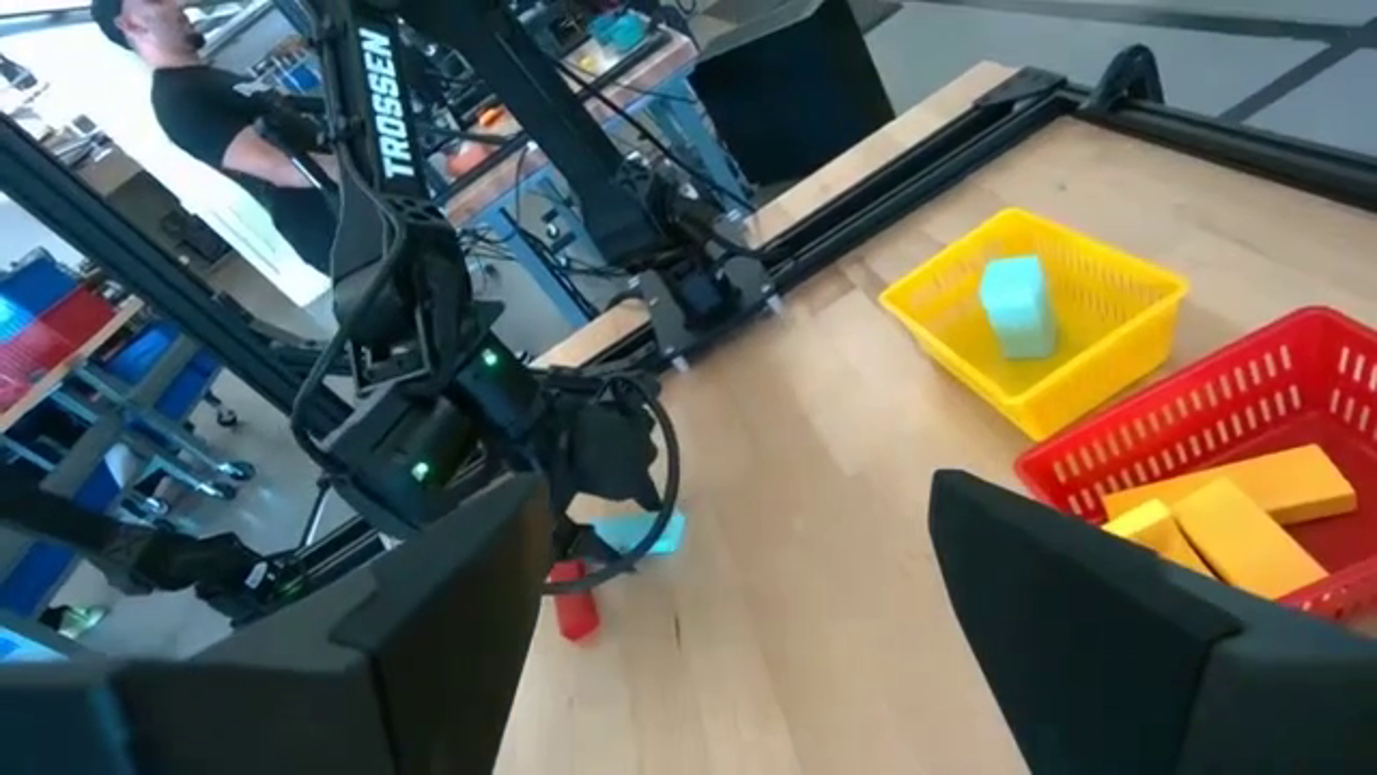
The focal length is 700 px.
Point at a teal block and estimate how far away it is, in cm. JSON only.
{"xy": [1014, 306], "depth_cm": 42.0}
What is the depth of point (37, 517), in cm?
61.2
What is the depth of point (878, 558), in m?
0.412
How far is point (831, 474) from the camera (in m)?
0.478
